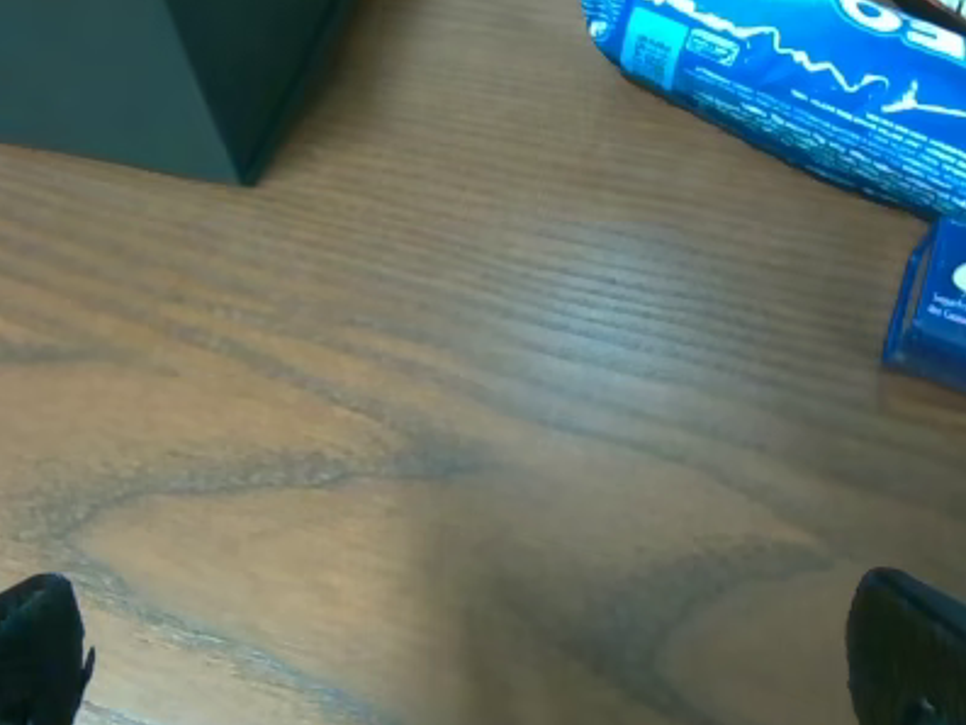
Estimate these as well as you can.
end effector advance needed to reach the blue Oreo pack @ (877, 79) = 14.0 cm
gripper lateral delta to the blue Oreo pack @ (877, 79) = right: 10.8 cm
Wrist camera up/down from the gripper's centerline toward the blue Oreo pack @ (877, 79) = up
